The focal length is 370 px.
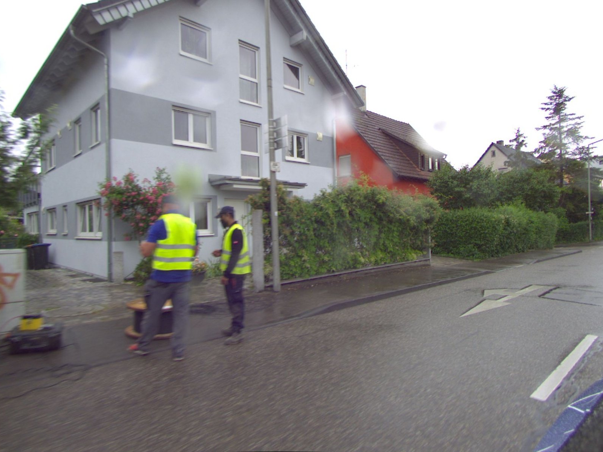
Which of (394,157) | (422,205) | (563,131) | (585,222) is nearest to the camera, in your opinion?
(422,205)

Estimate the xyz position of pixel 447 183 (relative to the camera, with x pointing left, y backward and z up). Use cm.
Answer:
(-708, -1866, 200)

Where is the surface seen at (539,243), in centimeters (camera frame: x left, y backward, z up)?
(-1356, -2223, -99)

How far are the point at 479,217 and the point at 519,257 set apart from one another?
235 centimetres

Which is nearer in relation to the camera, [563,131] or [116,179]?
[116,179]

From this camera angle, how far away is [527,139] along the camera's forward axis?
36694 mm

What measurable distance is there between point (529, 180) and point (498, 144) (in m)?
23.8

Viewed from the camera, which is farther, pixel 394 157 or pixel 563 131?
pixel 563 131

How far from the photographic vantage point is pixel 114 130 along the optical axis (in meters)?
10.4

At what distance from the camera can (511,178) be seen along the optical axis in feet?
77.6

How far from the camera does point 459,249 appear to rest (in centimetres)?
1698

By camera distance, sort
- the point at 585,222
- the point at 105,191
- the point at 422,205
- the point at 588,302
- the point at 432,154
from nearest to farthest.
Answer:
the point at 588,302 → the point at 105,191 → the point at 422,205 → the point at 432,154 → the point at 585,222

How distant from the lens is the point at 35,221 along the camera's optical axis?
744 inches

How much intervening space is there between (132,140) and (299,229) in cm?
592

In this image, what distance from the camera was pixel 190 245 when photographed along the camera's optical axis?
4048mm

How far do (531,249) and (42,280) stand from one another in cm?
2235

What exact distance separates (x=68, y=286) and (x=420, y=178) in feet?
64.3

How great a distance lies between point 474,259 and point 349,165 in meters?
9.75

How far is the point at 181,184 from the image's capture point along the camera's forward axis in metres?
11.9

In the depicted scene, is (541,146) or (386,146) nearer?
(386,146)

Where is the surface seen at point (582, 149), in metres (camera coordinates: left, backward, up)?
(-26.39, -36.79, 6.95)

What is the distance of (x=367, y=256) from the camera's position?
10.8 meters

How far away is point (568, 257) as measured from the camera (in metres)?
17.4
